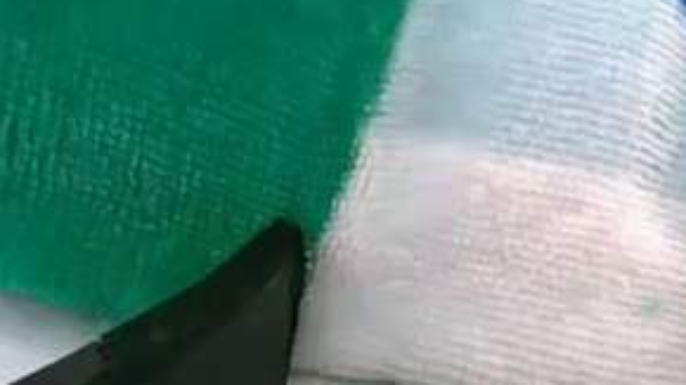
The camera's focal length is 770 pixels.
Depth reading at the roll at (x=521, y=242)?
(A) 59 mm
(B) 184 mm
(C) 104 mm
(D) 34 mm
C
How distant is the point at (x=121, y=218) from the roll at (x=521, y=242)?
(A) 179 mm
(B) 56 mm
(C) 122 mm
(D) 83 mm
B
In terms of distance to the camera, which is greater: the point at (x=296, y=258) or the point at (x=124, y=348)?
(A) the point at (x=124, y=348)
(B) the point at (x=296, y=258)
B
